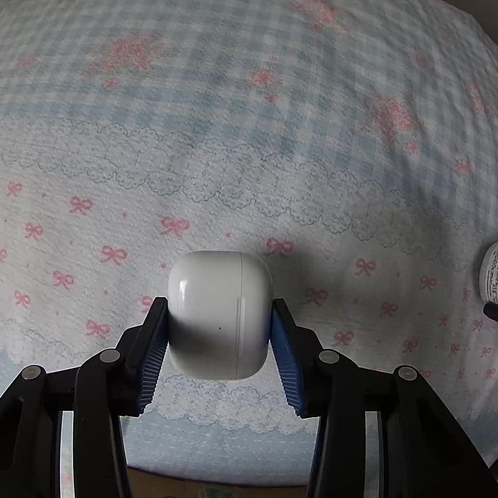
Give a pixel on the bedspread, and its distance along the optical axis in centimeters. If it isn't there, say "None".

x=220, y=142, 16 cm

